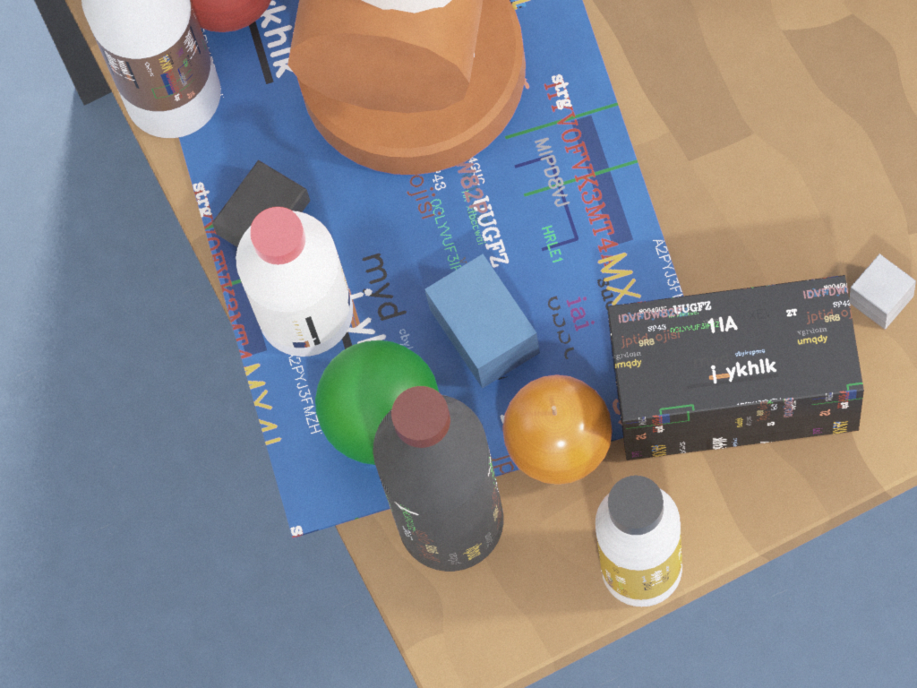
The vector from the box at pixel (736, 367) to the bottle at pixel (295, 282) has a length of 0.8 ft.
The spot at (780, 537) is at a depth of 5.9 ft.
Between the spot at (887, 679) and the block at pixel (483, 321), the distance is 2.5 ft.
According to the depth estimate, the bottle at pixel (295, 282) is 5.8 ft from the camera.
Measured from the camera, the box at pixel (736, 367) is 5.8 ft away.
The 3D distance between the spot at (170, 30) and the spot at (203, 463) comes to 2.7 ft.
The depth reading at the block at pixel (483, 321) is 6.0 ft.
